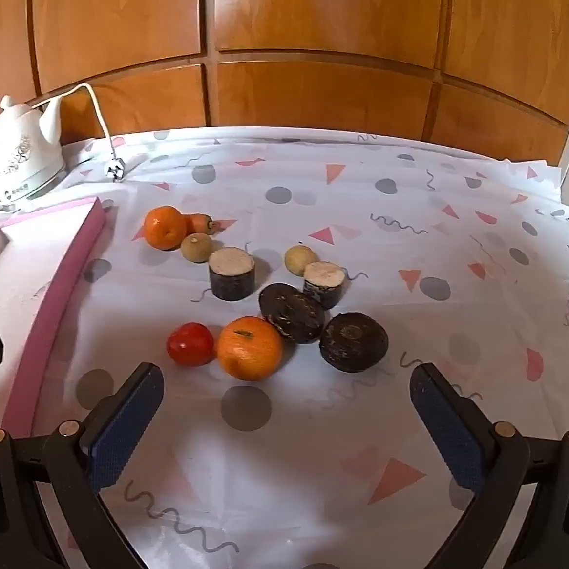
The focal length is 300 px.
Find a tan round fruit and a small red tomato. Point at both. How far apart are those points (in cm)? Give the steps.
Tan round fruit: at (196, 248), depth ≈ 24.6 cm
Small red tomato: at (190, 345), depth ≈ 17.5 cm
Difference across the image ≈ 6.8 cm
Depth difference = 24.6 - 17.5 = 7.1 cm
Total distance = √(difference across the image² + depth difference²) = √(6.8² + 7.1²) = 9.8 cm
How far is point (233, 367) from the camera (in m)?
0.165
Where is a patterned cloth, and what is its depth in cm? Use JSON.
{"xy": [310, 466], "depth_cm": 13.9}
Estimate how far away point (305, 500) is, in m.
0.124
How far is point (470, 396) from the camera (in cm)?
16.7
